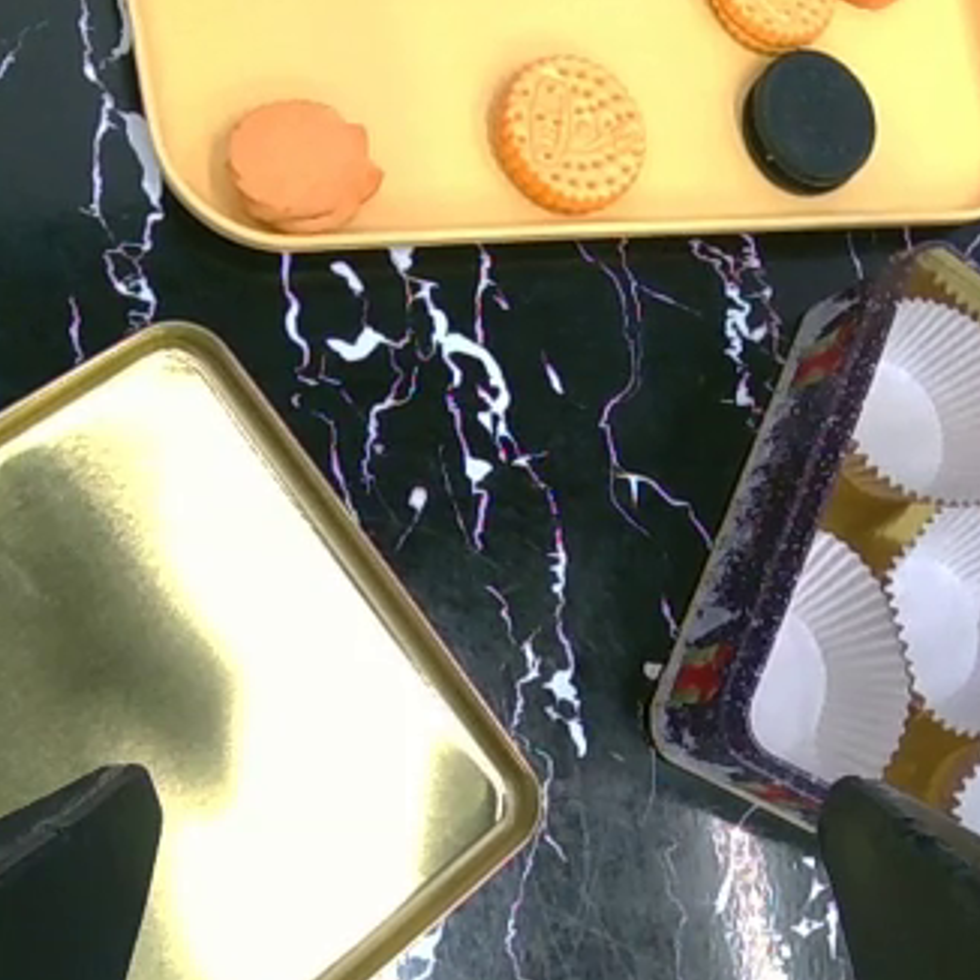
Operator: Suppose the planner flips the frame vertically. Which side, left or right, holds the lid?
Robot: left
Operator: If your gaze crosses the photo side to side and lands on the cookies later than the lid, which edge is it heading toward, left or right?
Robot: right
